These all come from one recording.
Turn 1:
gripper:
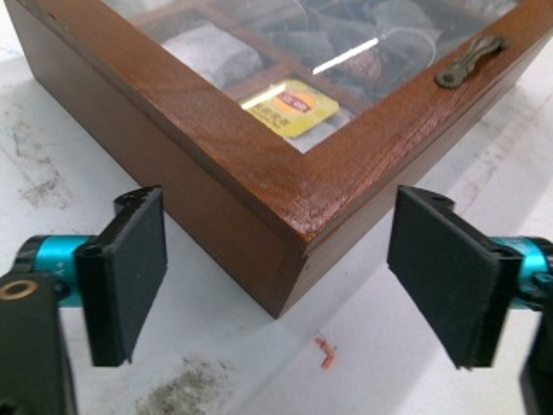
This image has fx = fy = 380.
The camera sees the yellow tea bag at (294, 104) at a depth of 14.7 cm.
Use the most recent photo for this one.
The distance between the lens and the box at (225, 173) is 11.1 cm.
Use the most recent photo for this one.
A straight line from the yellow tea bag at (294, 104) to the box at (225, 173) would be 5.1 cm long.
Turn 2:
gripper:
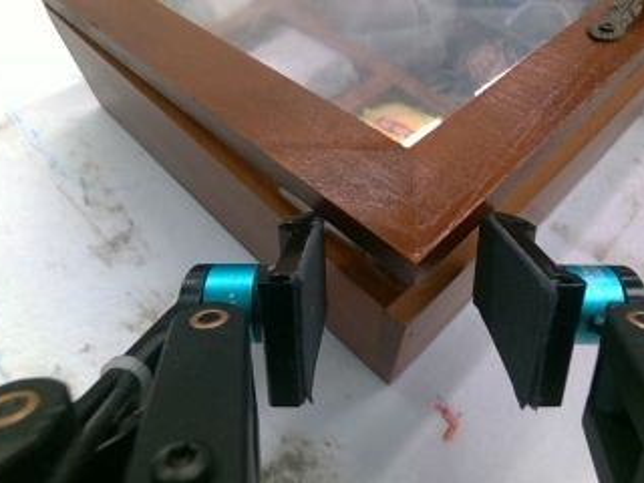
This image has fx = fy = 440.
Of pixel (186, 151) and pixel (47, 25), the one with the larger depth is pixel (47, 25).
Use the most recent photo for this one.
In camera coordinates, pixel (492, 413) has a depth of 13.7 cm.
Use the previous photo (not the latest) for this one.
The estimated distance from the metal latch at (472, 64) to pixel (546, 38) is 9.9 cm.
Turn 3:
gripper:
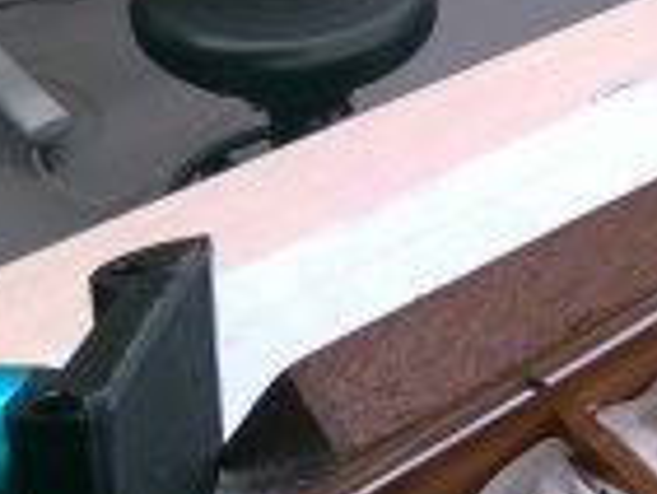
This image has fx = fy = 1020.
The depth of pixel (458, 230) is 42.1 cm.
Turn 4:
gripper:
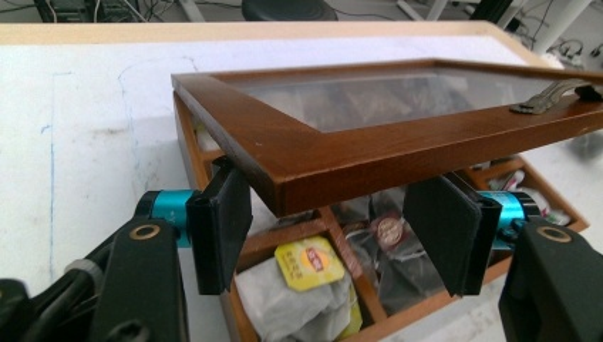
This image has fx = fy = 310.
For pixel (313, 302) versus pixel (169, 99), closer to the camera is pixel (313, 302).
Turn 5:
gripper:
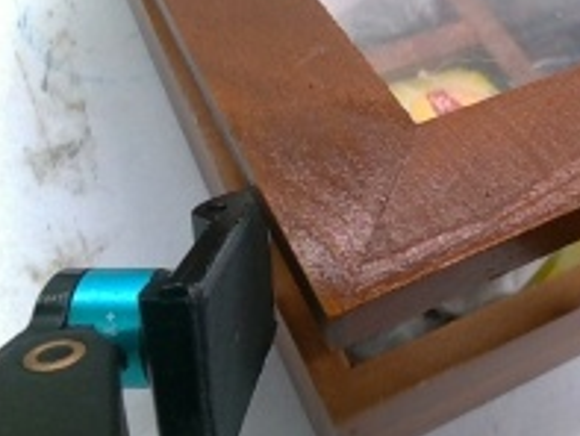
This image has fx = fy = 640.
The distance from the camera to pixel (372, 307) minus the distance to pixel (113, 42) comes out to -14.0 cm.
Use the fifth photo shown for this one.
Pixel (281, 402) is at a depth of 15.1 cm.
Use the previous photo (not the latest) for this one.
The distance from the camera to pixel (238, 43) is 36.9 cm.
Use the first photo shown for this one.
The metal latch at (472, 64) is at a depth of 16.6 cm.
